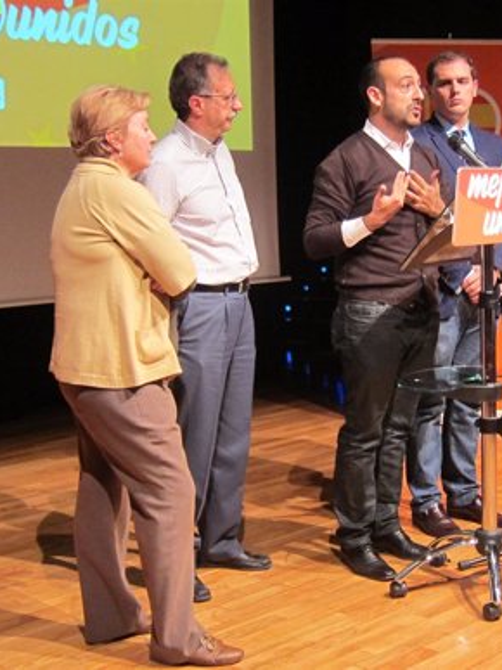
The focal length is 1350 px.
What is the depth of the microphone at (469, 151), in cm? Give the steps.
Edge pixels: (451, 131), (478, 167)
Physical span across the view ≈ 12.5 cm
Span in pixels = √((478 − 451)² + (167 − 131)²) = 45 px
Depth = focal length × physical span ÷ span in pixels = 1350 × 12.5 ÷ 45 = 375.0 cm
